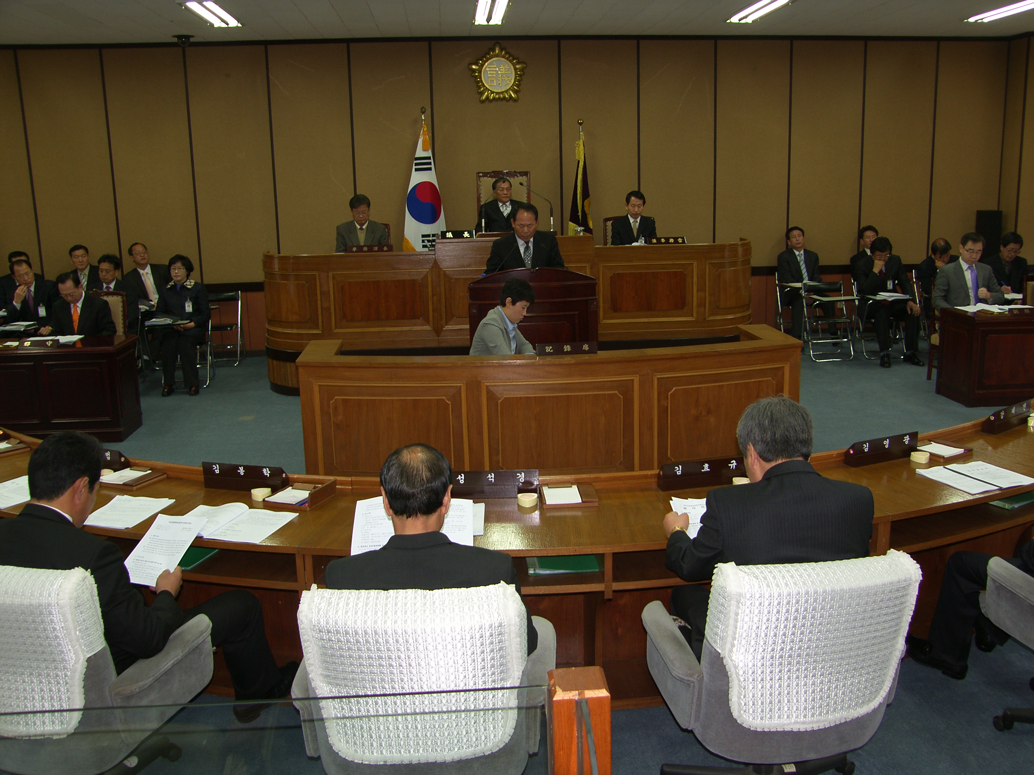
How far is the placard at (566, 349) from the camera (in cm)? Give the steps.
Opposite edges: (535, 349), (597, 347)
Physical span ≈ 39.2 cm
Apparent span = √((597 - 535)² + (349 - 347)²) = 62 px
Focal length ≈ 840 px
Distance = focal length × physical span / apparent span = 840 × 39.2 / 62 = 531.1 cm
